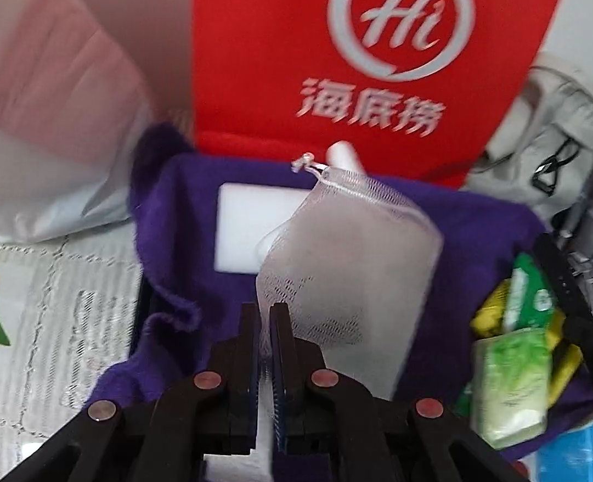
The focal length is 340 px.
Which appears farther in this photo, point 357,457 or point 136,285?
point 136,285

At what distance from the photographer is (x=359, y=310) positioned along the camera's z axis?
0.454 ft

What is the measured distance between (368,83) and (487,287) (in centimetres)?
18.7

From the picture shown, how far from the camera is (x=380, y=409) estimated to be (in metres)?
0.07

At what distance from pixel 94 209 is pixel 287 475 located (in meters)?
0.19

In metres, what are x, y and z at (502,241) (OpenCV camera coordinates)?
(0.189, 0.003, 0.266)

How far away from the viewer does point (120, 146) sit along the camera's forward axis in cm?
18.2

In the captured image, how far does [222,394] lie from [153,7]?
0.919 feet

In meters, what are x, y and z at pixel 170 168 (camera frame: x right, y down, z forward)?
(-0.081, -0.047, 0.204)

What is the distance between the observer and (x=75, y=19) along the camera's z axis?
11.3cm

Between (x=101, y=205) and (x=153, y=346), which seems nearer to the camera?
(x=153, y=346)

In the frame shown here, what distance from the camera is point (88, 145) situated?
155mm

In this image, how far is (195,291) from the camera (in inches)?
7.48

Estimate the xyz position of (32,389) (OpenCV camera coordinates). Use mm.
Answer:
(-152, 91, 139)

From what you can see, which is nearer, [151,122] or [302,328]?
[302,328]

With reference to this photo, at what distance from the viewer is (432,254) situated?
0.17 meters

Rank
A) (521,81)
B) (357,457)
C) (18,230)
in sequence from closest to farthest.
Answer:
(357,457)
(18,230)
(521,81)

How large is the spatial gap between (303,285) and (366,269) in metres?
0.03

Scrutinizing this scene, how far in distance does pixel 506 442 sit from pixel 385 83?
23.6 centimetres

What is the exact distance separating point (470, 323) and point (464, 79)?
0.562 ft

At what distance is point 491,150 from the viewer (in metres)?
0.26

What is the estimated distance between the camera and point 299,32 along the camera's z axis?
15.4cm

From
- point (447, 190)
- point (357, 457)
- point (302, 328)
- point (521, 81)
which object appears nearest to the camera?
point (357, 457)
